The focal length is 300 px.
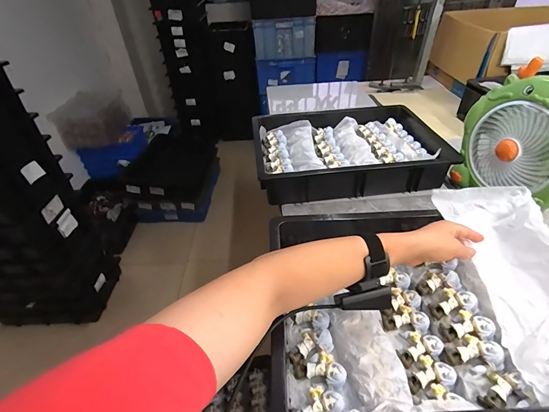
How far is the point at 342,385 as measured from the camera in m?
0.38

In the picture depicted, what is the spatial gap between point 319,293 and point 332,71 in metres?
2.20

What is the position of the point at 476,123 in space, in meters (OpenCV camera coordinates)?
(0.426, -0.174, 0.619)

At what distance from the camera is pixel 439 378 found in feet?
1.23

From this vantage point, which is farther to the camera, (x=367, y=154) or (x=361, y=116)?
(x=361, y=116)

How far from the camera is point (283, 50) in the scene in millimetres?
2134

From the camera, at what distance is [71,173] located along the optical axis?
157.0 centimetres

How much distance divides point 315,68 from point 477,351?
2.16 m

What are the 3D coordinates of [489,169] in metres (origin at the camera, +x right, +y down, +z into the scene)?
(0.473, -0.080, 0.649)

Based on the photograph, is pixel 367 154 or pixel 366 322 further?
pixel 367 154

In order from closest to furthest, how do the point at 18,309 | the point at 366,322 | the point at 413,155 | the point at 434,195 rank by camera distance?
the point at 366,322 < the point at 434,195 < the point at 413,155 < the point at 18,309

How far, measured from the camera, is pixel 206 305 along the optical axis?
0.27 meters

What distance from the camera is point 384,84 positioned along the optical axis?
3.929 ft

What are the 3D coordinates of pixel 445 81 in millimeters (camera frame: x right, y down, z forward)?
(683, -499, 1171)

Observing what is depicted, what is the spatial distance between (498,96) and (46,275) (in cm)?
165.3

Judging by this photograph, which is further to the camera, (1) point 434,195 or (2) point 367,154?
(2) point 367,154

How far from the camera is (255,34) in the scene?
6.739 feet

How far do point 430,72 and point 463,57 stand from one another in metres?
0.17

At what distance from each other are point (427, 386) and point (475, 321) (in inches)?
4.20

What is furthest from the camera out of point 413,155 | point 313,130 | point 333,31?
point 333,31

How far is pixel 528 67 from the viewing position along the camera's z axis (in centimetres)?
52.4

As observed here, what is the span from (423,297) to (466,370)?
0.10 metres

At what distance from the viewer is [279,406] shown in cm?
30.5
